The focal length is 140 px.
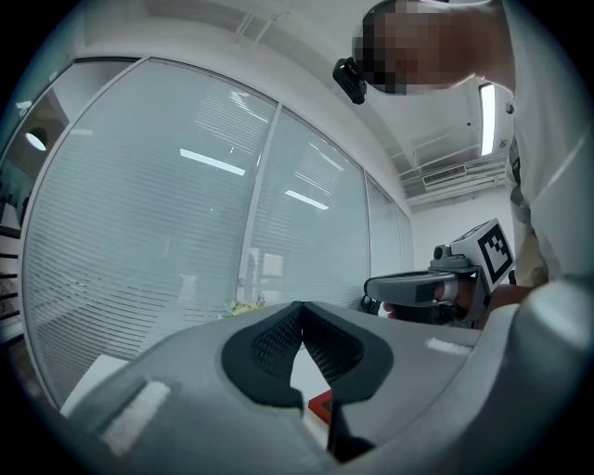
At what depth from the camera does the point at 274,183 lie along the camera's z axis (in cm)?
70.5

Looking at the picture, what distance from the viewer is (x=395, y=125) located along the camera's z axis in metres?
1.642

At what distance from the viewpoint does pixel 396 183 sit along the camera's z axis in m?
2.414

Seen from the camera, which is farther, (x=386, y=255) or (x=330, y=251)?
(x=386, y=255)

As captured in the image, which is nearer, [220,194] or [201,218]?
[201,218]

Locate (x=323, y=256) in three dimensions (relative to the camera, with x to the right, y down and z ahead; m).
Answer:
(0.150, 0.132, 0.840)

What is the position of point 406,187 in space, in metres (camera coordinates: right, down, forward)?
(2.670, -1.177, 2.898)

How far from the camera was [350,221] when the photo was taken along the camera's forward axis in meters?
1.080

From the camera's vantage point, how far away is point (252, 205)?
613 millimetres

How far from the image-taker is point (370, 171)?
1576 mm

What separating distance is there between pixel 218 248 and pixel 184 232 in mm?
144

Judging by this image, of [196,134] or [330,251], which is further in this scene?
[330,251]

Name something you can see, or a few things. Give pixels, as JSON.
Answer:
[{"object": "red book", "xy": [320, 404]}]

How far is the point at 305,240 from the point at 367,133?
2295mm

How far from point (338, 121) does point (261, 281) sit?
70.78 inches

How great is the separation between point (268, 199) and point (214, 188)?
0.253 meters

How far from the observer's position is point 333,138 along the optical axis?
3.688 feet

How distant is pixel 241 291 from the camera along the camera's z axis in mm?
518
